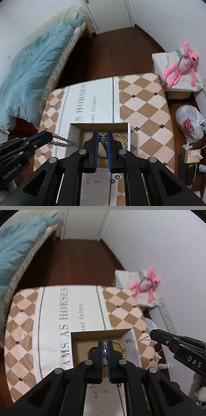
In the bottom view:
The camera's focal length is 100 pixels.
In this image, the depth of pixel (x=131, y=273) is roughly 97.2 centimeters.
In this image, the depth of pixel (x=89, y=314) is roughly 34.4 centimeters.
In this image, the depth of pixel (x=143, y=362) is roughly 30.4 centimeters.
